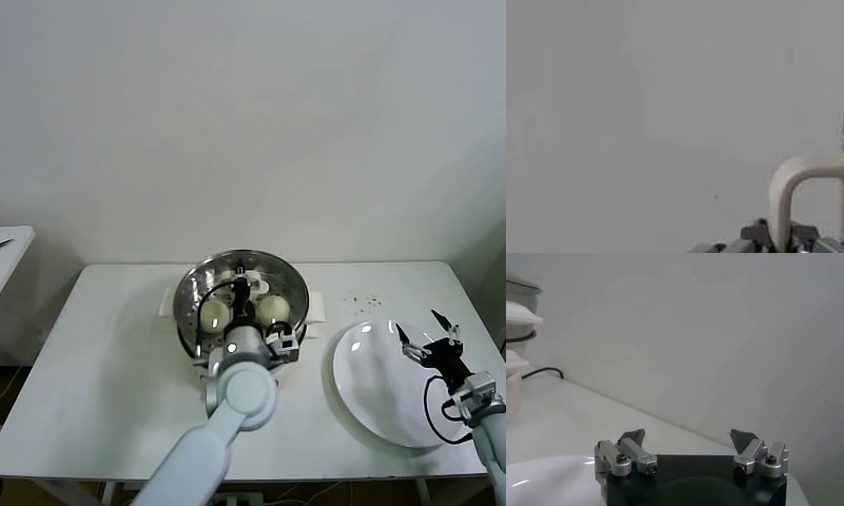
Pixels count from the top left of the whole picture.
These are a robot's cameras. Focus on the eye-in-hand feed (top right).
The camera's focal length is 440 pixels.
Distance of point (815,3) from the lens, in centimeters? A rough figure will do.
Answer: 45 cm or so.
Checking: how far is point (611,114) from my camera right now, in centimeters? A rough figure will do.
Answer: 50 cm.
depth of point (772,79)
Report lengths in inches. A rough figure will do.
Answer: Around 19 in.
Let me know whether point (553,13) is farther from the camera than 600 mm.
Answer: no
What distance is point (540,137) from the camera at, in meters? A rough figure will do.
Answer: Depth: 0.52 m.
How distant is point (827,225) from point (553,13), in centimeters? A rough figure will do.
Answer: Approximately 38 cm.
